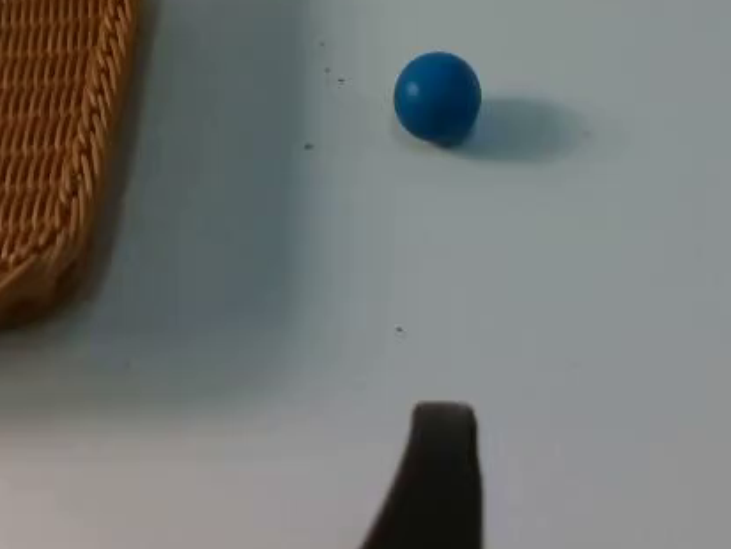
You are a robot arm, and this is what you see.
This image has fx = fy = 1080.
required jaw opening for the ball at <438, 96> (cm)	4
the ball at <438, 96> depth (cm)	51
